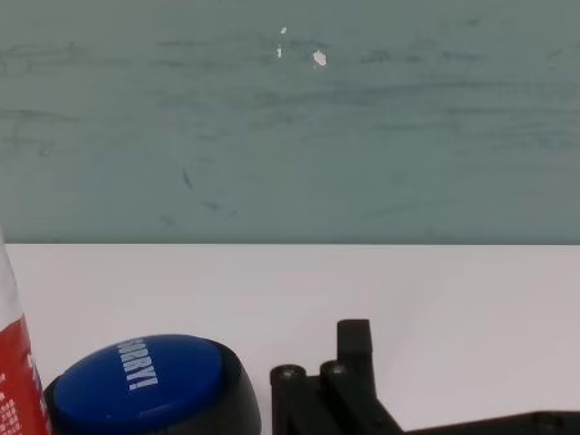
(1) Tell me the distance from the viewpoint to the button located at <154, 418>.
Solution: The camera is 278 millimeters from the button located at <154, 418>.
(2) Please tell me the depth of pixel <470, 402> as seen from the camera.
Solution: Roughly 321 millimeters.
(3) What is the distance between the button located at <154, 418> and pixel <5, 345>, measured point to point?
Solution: That's roughly 72 millimeters.
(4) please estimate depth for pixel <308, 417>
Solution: Somewhere near 129 millimeters.
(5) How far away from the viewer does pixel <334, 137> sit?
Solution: Estimated at 498 millimeters.
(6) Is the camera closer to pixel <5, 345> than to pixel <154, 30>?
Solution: Yes.
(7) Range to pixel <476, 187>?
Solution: 479 millimeters, roughly.
